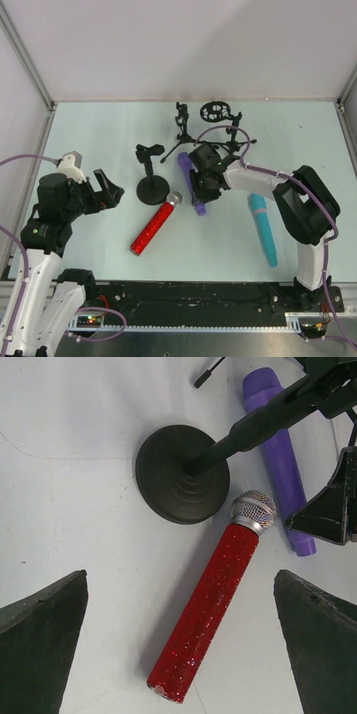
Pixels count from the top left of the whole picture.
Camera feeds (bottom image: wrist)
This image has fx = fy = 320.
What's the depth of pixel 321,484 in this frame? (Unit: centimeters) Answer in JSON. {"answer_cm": 45.3}
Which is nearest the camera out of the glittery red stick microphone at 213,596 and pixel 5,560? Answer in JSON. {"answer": "pixel 5,560"}
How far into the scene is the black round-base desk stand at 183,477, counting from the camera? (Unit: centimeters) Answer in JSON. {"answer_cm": 33.7}
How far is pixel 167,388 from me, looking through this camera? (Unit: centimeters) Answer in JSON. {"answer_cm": 36.2}
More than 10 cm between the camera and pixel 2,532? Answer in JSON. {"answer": true}
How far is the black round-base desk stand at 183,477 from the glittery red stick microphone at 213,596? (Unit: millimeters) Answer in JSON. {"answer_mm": 126}
